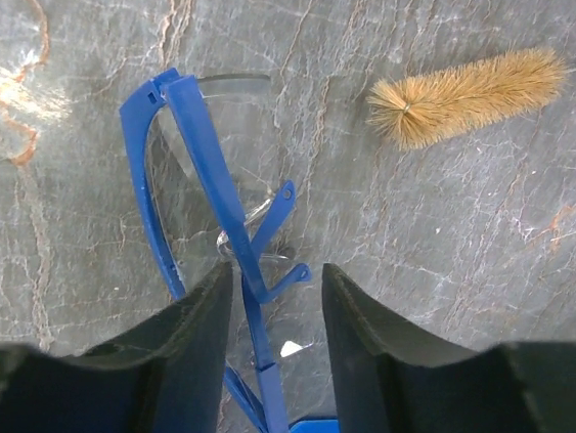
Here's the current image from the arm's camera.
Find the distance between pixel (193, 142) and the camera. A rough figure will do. Approximately 10 cm
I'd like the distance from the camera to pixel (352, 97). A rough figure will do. Approximately 16 cm
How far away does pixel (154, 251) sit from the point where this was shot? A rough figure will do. Approximately 15 cm
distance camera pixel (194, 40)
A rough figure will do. Approximately 13 cm
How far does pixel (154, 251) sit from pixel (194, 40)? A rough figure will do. Approximately 8 cm
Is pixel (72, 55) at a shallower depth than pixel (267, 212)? Yes
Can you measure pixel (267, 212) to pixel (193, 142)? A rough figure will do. Approximately 6 cm
